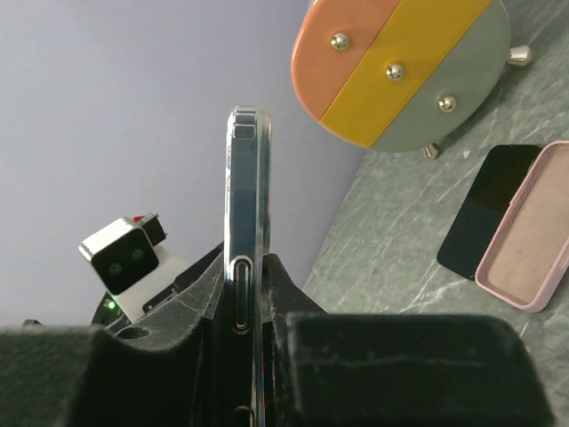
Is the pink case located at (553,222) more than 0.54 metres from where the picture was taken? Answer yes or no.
No
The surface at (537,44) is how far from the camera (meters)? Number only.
0.459
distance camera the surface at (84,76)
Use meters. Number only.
0.706
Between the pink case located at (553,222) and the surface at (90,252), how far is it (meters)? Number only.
0.370
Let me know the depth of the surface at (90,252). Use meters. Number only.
0.252
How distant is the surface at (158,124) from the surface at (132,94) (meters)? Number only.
0.073
